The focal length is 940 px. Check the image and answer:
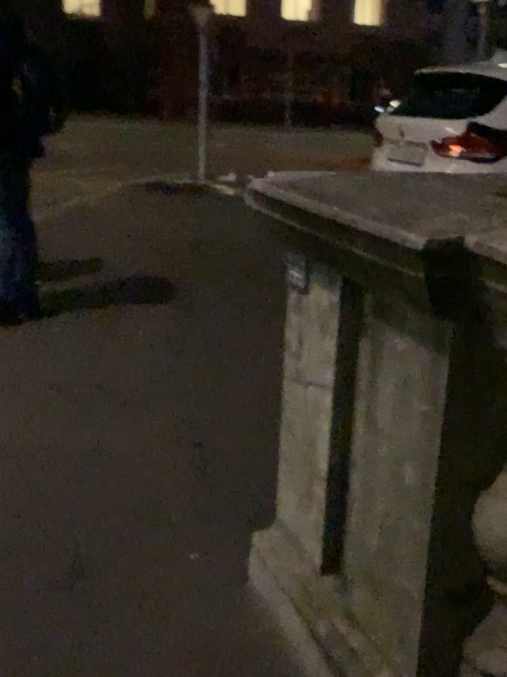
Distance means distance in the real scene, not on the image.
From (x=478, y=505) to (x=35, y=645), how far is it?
3.70 feet

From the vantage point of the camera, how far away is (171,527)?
271 centimetres

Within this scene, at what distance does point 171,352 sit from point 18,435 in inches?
46.3

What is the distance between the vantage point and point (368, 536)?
1.83 m

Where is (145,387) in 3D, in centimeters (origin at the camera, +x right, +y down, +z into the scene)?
(-45, 21, 393)

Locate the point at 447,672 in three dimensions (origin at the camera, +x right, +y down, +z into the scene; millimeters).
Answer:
(352, 605, 1672)

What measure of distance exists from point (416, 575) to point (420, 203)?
2.10ft

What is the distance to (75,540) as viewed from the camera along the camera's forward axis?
2.62 m

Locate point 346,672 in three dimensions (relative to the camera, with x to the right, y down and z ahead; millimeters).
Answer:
(188, 671, 1859)

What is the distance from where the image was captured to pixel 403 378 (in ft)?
5.34

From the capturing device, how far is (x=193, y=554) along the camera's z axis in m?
2.57

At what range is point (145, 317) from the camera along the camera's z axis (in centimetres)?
499

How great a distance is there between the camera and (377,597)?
5.93 feet

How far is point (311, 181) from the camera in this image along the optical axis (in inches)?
72.2

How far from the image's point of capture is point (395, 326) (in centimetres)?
163
